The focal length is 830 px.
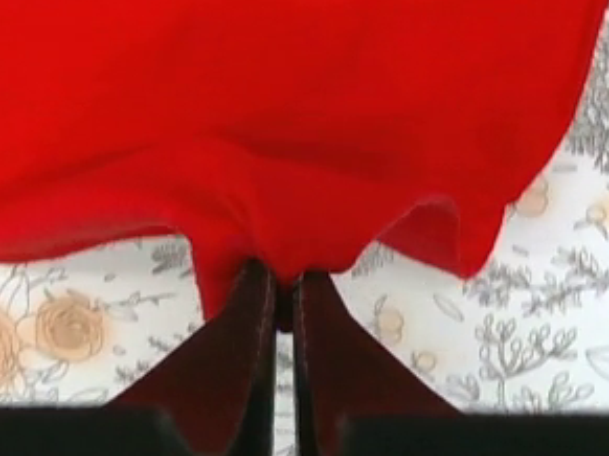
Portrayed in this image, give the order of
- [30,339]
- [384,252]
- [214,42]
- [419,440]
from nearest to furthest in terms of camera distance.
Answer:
1. [419,440]
2. [214,42]
3. [384,252]
4. [30,339]

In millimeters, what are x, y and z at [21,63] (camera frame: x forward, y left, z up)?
(275, 96, 56)

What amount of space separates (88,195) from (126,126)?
0.027 m

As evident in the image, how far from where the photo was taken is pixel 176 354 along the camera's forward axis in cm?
9.7

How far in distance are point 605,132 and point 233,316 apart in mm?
198

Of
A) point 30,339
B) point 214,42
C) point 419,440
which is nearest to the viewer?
point 419,440

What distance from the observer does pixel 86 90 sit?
27.6 cm

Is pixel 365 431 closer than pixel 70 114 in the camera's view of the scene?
Yes

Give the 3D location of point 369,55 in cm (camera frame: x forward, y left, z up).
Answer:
(26.1, -2.1, 5.6)

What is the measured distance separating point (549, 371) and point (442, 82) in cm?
11.5

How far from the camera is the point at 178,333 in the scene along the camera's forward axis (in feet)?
1.018

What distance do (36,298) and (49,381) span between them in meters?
0.035

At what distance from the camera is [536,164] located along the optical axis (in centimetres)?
26.5

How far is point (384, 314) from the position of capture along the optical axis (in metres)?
0.300

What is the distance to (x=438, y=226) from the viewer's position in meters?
0.266

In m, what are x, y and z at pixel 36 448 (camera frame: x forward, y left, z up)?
(0.034, 0.011, -0.009)

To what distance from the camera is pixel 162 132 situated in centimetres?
27.7

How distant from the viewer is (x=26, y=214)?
285 mm

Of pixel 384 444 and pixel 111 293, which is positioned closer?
pixel 384 444

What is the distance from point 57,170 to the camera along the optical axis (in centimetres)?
28.6

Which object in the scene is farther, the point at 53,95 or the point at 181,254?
the point at 181,254

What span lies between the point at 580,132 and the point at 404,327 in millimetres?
92

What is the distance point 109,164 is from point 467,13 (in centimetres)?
13.0
